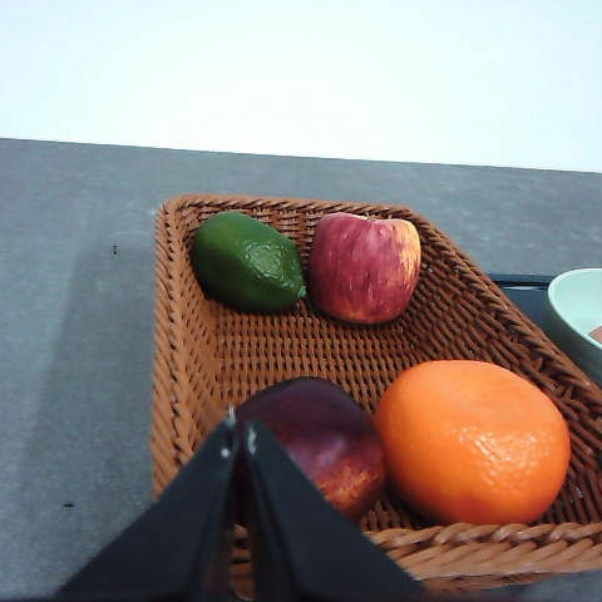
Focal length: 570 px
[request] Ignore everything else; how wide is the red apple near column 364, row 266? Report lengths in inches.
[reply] 2.7 in
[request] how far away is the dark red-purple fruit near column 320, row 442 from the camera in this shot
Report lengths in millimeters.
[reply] 205 mm
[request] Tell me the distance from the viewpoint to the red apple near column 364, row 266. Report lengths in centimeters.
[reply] 33.9 cm
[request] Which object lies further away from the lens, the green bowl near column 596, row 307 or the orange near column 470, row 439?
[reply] The green bowl
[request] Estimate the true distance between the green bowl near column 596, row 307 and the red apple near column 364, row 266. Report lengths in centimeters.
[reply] 16.6 cm
